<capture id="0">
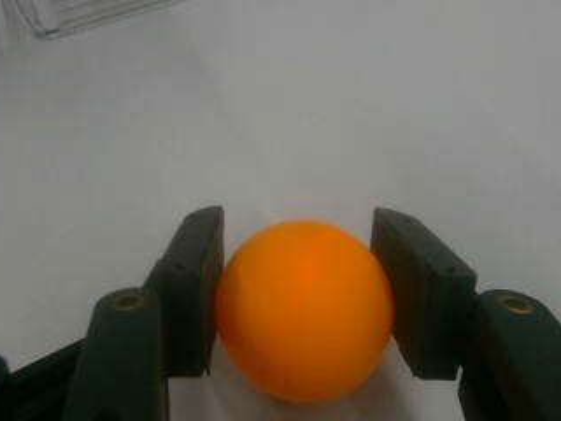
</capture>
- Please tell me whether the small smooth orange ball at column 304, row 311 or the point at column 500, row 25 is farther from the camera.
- the point at column 500, row 25
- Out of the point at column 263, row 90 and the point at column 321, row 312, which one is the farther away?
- the point at column 263, row 90
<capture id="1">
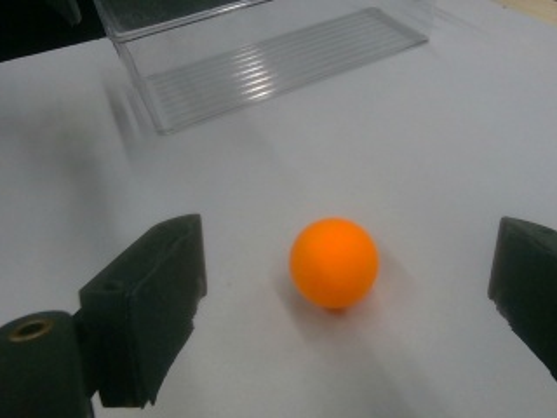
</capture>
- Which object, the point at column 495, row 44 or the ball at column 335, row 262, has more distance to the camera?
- the point at column 495, row 44
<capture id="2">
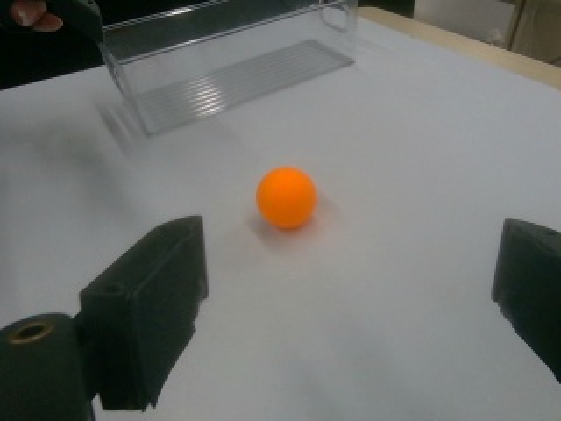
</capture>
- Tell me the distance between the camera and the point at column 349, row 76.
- 42.2 cm
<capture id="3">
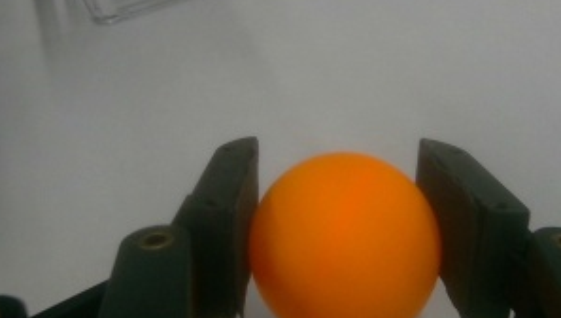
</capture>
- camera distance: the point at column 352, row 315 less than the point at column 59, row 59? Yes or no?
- yes
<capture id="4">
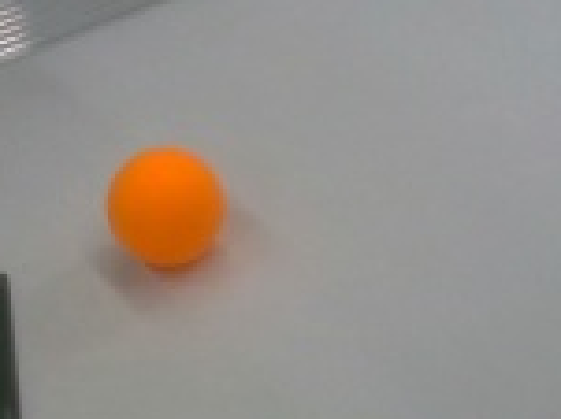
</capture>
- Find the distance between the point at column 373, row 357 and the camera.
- 25.3 cm
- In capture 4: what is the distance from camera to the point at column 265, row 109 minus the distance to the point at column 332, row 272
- 8.0 cm
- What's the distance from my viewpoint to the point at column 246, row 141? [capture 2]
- 35.0 cm
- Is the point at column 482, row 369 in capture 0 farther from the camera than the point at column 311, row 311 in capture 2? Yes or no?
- no
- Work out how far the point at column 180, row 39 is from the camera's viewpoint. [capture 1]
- 24.8 cm
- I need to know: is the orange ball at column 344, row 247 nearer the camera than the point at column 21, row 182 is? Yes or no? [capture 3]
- yes
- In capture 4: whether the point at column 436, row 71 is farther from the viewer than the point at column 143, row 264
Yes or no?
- yes
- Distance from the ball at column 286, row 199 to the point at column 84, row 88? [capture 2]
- 34.2 cm
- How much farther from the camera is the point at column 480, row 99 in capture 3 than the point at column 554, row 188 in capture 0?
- 2.7 cm
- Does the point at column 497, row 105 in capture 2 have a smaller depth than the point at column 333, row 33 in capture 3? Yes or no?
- no
